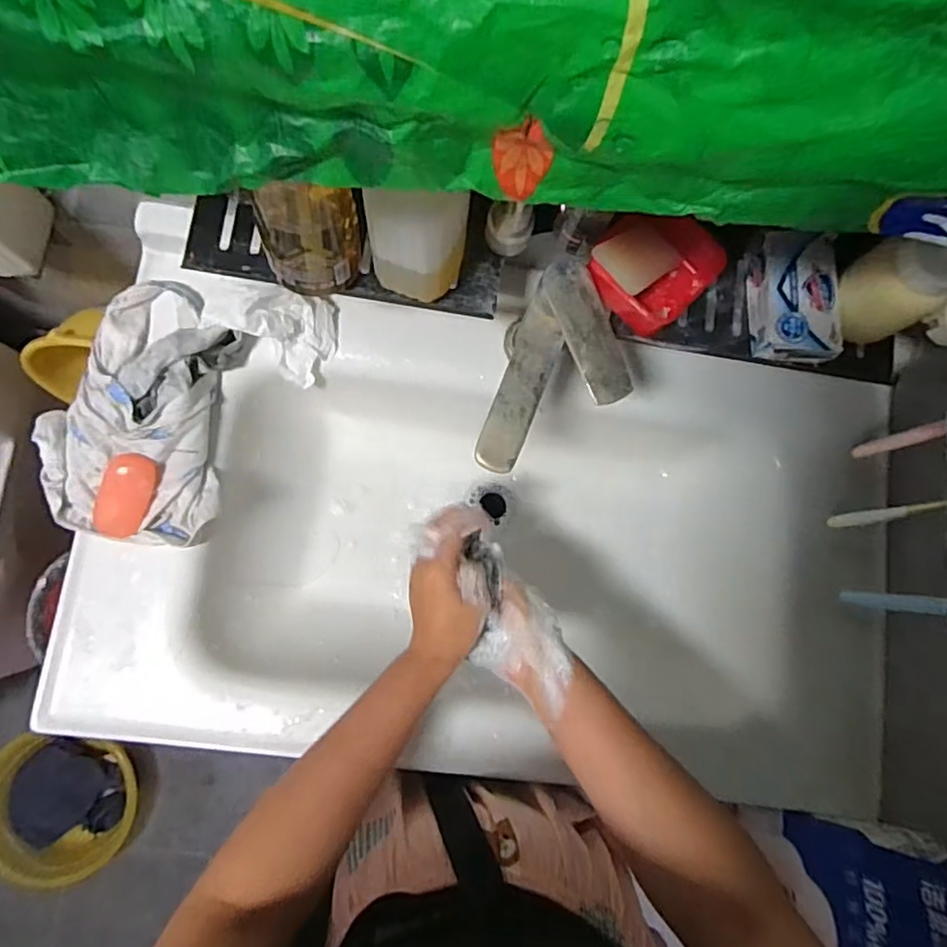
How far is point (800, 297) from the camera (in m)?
0.465
